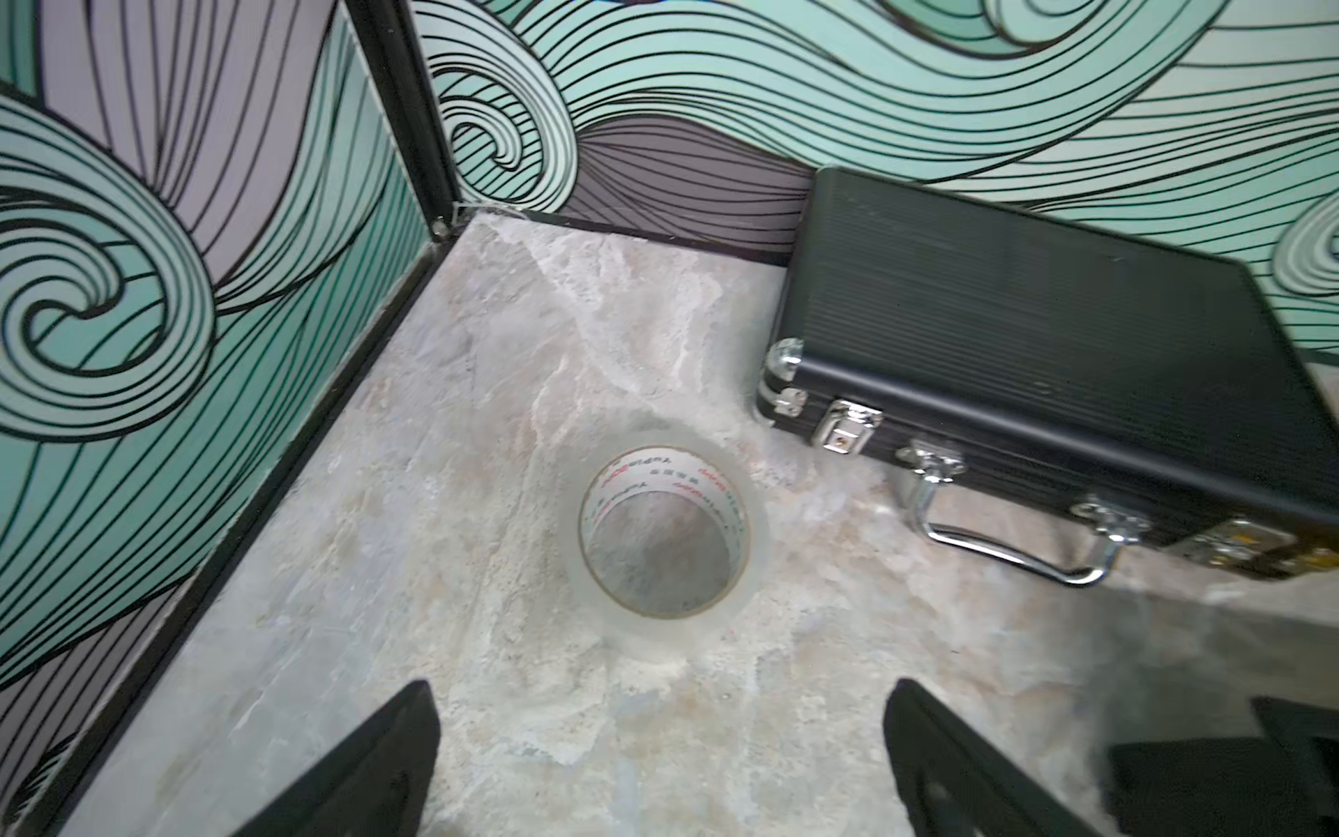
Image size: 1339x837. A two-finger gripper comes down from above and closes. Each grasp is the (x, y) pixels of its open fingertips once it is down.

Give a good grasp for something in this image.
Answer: [[709, 556], [778, 567]]

